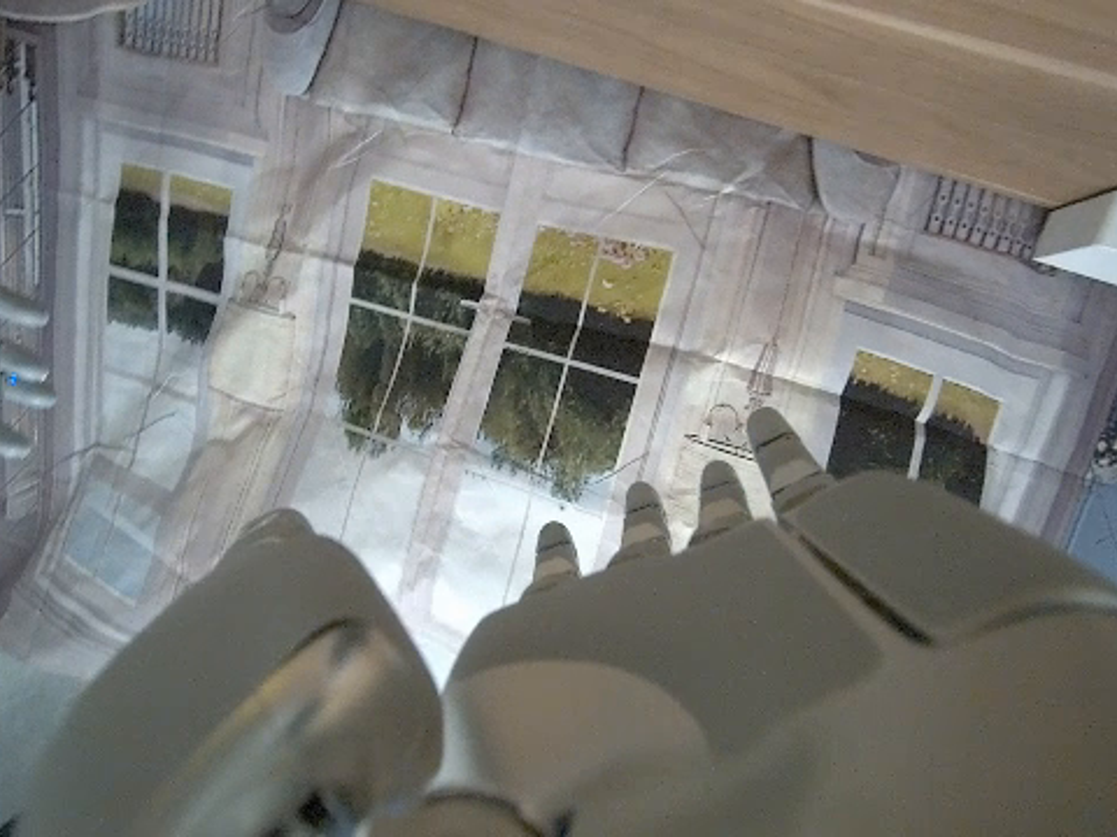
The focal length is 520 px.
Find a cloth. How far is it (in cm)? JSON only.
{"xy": [548, 108], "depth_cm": 54.9}
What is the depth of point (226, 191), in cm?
63.6
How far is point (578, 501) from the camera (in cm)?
52.5
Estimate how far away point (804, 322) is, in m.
0.502
